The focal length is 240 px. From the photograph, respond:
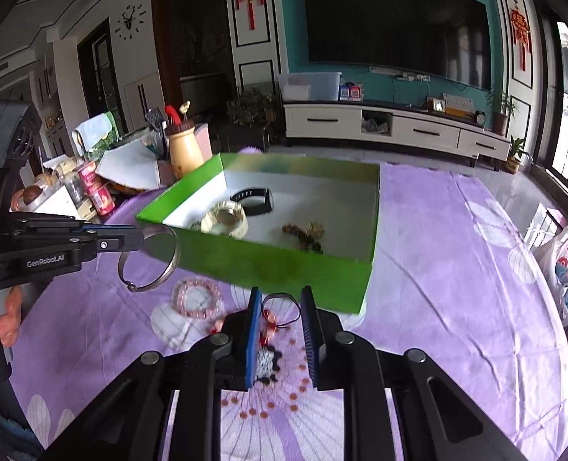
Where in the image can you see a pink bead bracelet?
(197, 297)

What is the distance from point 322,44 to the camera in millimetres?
1477

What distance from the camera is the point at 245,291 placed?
0.817 ft

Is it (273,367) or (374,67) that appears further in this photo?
(374,67)

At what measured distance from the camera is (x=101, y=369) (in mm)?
163

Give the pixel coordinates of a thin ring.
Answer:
(282,311)

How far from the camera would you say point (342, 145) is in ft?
5.87

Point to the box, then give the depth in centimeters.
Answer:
[286,264], 19.9 centimeters

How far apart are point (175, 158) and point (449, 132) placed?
1.92 meters

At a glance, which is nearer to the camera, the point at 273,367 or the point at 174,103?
the point at 273,367

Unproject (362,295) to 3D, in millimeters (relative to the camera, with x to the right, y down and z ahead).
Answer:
(68, 56, 191)

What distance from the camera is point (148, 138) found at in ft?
1.60

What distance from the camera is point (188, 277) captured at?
10.62 inches

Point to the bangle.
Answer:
(163, 275)

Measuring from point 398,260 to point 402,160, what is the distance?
161.6 cm

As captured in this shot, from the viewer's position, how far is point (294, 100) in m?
1.65

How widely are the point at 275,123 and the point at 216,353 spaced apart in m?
2.04

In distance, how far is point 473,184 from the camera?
404 millimetres

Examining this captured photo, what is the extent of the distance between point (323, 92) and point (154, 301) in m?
1.81

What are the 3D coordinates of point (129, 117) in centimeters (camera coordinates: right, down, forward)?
(-200.4, -147.9, 233.0)

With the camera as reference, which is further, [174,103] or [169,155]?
[174,103]

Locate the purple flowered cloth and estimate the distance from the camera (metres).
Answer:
[458, 291], 0.212 metres
